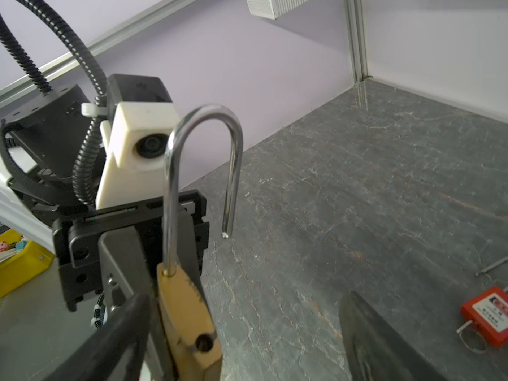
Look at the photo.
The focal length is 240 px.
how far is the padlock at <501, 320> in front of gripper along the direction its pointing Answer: 9.6 cm.
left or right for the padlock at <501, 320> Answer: Right.
